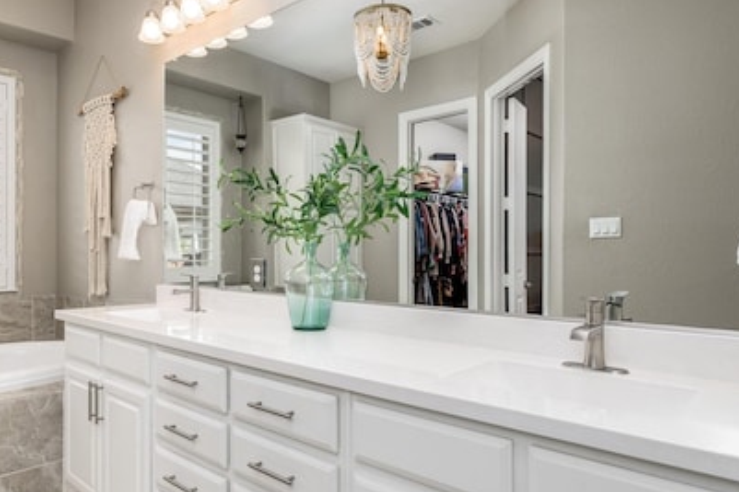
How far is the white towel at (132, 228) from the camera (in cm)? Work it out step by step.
Edges: (143, 199), (133, 261)
Actual span ≈ 33.4 cm
Span in pixels = √((143 − 133)² + (261 − 199)²) = 63 px
Focal length ≈ 550 px
Distance from the camera = focal length × actual span ÷ span in pixels = 550 × 33.4 ÷ 63 = 291.6 cm
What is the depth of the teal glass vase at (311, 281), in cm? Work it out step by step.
Edges: (307, 242), (312, 331)
Actual span ≈ 30.8 cm
Span in pixels = √((312 − 307)² + (331 − 242)²) = 89 px
Distance from the camera = focal length × actual span ÷ span in pixels = 550 × 30.8 ÷ 89 = 190.3 cm
